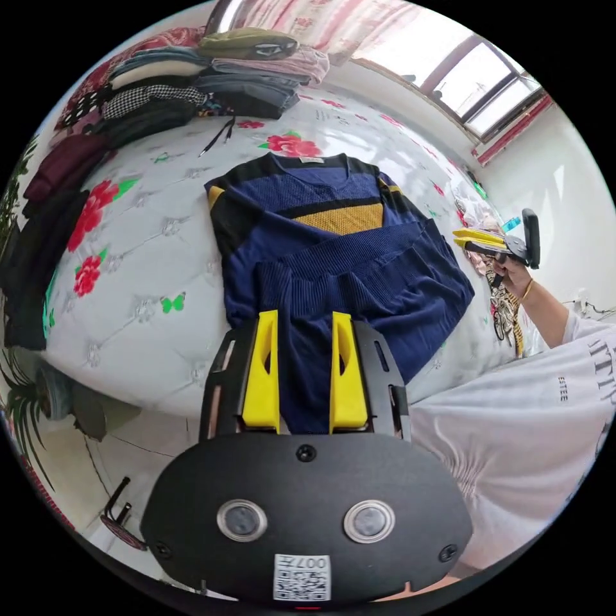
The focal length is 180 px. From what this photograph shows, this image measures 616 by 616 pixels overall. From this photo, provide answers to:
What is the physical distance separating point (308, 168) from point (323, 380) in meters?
0.38

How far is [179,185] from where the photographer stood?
21.5cm

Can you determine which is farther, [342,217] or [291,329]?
[342,217]

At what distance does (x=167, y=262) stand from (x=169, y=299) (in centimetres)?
5.4

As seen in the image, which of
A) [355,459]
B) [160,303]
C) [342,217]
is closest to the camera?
[355,459]

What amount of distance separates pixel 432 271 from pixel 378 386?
0.34m

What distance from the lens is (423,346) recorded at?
0.26 meters

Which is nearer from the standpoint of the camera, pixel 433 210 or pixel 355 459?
pixel 355 459

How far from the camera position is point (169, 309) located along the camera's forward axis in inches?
6.91

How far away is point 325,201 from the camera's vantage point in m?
0.28

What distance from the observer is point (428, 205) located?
1.370 ft

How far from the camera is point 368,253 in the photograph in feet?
0.89

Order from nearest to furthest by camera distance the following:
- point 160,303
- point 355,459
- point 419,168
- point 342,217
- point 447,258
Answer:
point 355,459, point 160,303, point 342,217, point 447,258, point 419,168

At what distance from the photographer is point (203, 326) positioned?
0.18 metres

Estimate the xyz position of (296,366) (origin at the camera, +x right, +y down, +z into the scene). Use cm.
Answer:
(-1.6, 5.9, 19.5)

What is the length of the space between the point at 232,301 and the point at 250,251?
0.225 ft

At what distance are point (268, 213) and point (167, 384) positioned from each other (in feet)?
0.83

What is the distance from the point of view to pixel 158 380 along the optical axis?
15.3 centimetres

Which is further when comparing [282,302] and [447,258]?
[447,258]

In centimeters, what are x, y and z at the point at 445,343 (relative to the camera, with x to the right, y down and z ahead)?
(25.8, 5.8, 28.7)

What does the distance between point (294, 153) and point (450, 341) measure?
0.51m

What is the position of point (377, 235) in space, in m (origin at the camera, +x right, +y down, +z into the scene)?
(0.117, -0.137, 0.287)

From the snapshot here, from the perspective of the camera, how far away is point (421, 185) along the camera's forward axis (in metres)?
0.45
